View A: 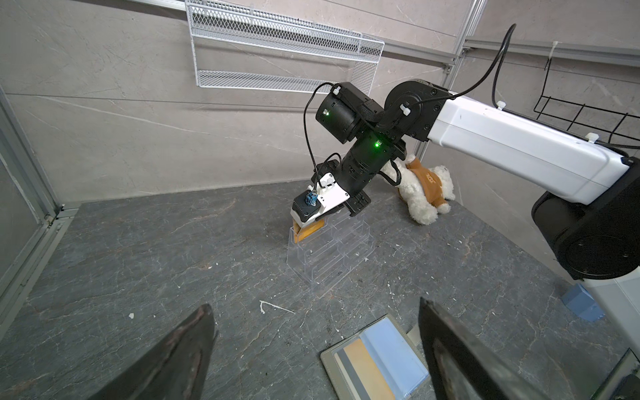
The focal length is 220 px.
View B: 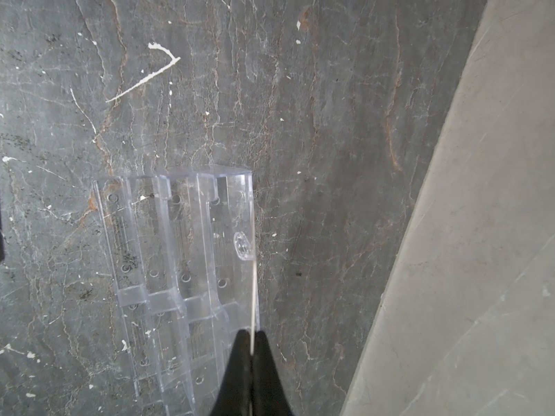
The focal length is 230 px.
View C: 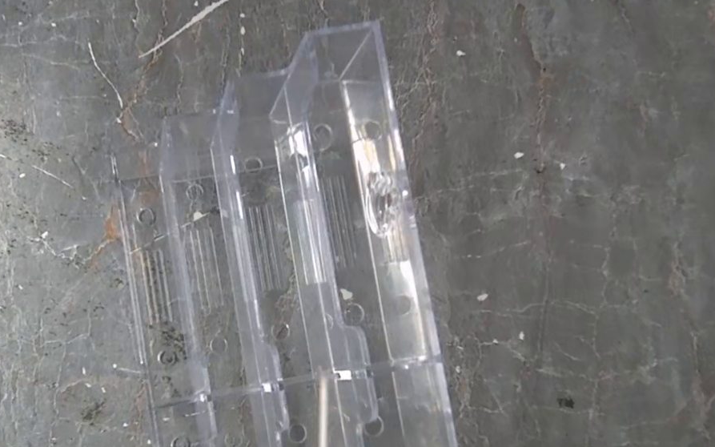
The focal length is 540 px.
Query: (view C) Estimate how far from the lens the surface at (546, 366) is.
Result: 0.266 m
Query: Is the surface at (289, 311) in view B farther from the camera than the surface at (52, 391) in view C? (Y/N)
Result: Y
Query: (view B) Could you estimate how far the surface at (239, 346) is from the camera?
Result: 0.081 m
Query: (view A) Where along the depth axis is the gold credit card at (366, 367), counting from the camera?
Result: 0.346 m
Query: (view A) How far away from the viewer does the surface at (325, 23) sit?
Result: 0.588 m
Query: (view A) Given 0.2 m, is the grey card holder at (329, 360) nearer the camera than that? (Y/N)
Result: N
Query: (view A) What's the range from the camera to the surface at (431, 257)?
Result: 0.566 m
